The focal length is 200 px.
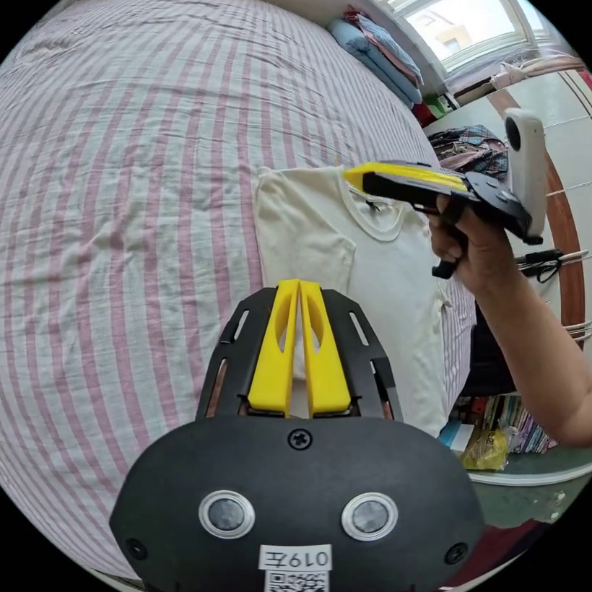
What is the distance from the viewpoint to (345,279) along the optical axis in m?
0.284

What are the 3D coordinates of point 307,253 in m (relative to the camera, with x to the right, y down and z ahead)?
(0.015, -0.053, 0.251)

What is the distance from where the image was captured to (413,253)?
430mm

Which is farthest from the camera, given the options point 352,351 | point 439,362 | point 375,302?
point 439,362

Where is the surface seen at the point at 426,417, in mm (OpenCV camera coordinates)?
(344, 327, 422)

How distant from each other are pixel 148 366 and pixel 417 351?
1.587 ft

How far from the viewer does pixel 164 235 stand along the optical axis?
6.87 inches

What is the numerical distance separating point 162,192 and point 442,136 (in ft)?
6.215

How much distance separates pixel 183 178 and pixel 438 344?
2.128 feet

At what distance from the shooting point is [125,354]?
14.6 cm

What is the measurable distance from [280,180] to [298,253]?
10.1 cm

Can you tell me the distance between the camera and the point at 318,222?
0.269m

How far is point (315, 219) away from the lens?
26.6 centimetres

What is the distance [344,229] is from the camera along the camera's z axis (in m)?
0.301

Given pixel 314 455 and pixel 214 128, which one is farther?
pixel 214 128

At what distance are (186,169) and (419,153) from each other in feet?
3.046

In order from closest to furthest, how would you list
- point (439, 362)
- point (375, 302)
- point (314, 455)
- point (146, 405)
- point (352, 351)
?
point (314, 455) < point (352, 351) < point (146, 405) < point (375, 302) < point (439, 362)

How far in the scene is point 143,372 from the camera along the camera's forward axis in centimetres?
15.2

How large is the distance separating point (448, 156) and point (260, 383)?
1.804 meters

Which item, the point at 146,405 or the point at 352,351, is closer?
the point at 352,351

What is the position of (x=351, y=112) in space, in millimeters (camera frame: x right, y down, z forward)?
(150, -474, 383)

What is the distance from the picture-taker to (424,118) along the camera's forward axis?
3.799ft

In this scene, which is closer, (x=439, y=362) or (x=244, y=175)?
(x=244, y=175)
